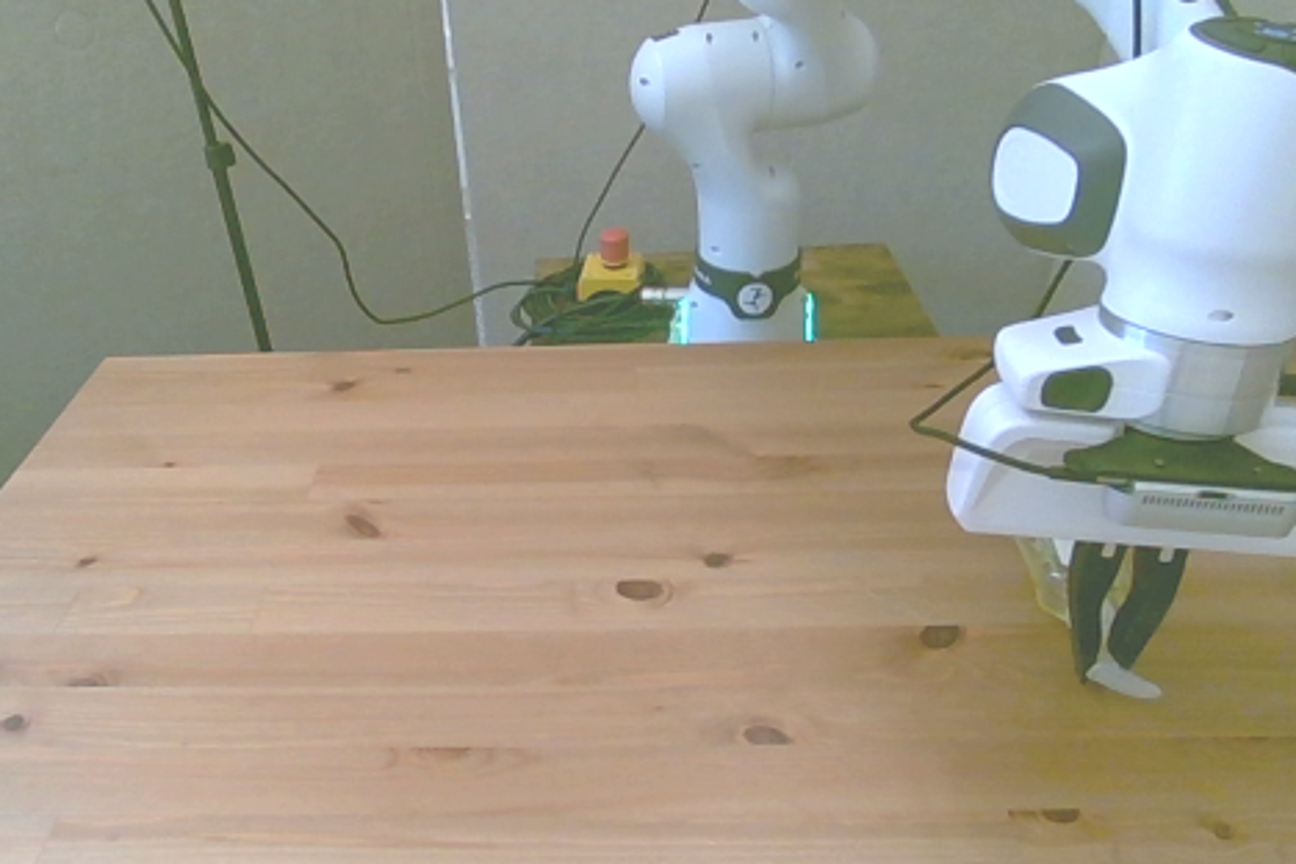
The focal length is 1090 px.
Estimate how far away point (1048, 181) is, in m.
0.538
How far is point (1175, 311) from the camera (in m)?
0.495
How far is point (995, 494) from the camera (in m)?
0.565
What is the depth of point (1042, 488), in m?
0.560
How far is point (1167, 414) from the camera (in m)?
0.510
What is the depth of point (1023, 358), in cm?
53.3
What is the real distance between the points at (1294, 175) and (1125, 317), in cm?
9.1
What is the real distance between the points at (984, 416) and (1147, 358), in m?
0.079
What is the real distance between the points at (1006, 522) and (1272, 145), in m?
0.215
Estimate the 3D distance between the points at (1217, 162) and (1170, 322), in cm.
7.3
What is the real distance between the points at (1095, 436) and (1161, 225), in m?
0.108
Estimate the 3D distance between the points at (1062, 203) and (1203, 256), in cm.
7.4
